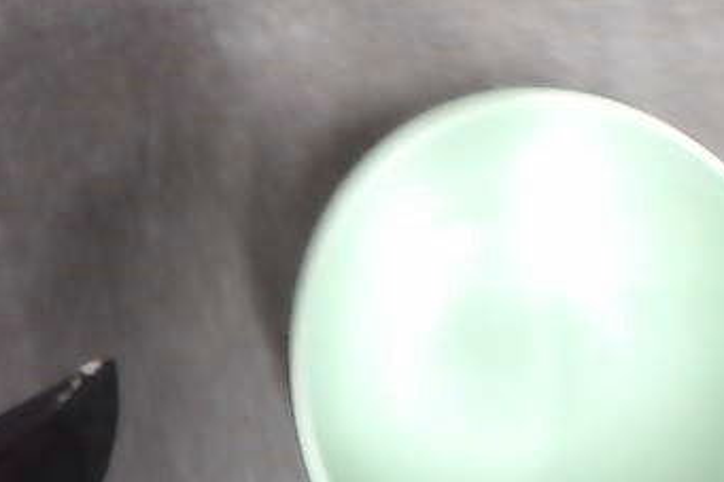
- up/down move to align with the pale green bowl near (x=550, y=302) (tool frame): 5.9 cm down
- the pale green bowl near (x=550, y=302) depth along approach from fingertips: 14.4 cm
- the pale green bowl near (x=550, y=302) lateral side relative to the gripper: right
